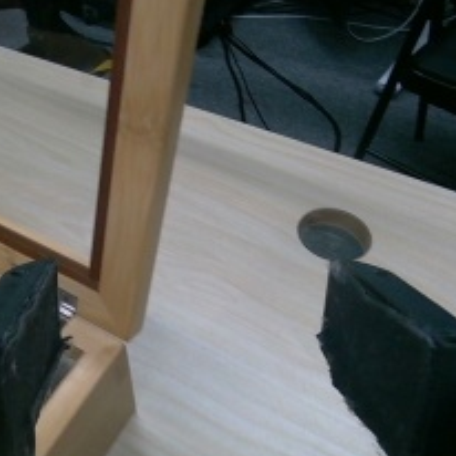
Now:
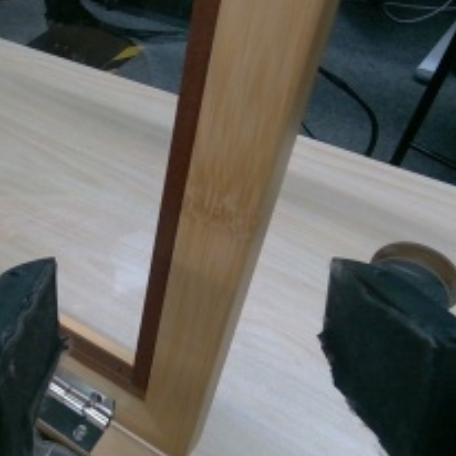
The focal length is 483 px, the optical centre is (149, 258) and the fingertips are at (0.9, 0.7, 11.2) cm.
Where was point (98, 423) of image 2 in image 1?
[65, 316]
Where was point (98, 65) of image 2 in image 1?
[74, 66]
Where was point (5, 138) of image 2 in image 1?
out of view
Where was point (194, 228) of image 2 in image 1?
[125, 143]
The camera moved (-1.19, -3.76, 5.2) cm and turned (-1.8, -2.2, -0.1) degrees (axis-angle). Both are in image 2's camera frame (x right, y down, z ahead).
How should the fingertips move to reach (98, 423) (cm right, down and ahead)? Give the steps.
Match in image 1: (65, 316)
Lens distortion: small
Without the rotation = (65, 316) rotated by (1.8, 2.2, 0.1) degrees = (84, 300)
Disparity in y = 300 - 423 = -123 px
Pixels from centre = 300 - 258 = 42 px
Depth = (focal length × move down - pixels from centre × move ahead) / disparity = (483 × (-3.76) - 42 × 5.2) / (-123) = (-1816.08 - 218.4) / (-123) = -2034.48 / (-123) = 16.5 cm
Right of the camera = (x - centre x) × depth / focal length = (98 - 149) × 16.5 / 483 = -1.7 cm
Down from the camera = (y - centre y) × depth / focal length = (423 - 258) × 16.5 / 483 = 5.6 cm
Offset = (right, down, depth) - fingertips = (-1.7, 5.6, 16.5) - (0.9, 0.7, 11.2) = (-2.6, 4.9, 5.3) cm
Would closing now pinch that exact spot? no
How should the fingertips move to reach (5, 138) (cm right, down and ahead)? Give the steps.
Match in image 1: out of view, so can't triangulate
Depth by eye ≈ 14.9 cm
Right of the camera = (x - centre x) × depth / focal length = (5 - 149) × 14.9 / 483 = -4.4 cm
Down from the camera = (y - centre y) × depth / focal length = (138 - 258) × 14.9 / 483 = -3.7 cm
Offset = (right, down, depth) - fingertips = (-4.4, -3.7, 14.9) - (0.9, 0.7, 11.2) = (-5.3, -4.4, 3.7) cm
Would closing now pinch that exact spot? no
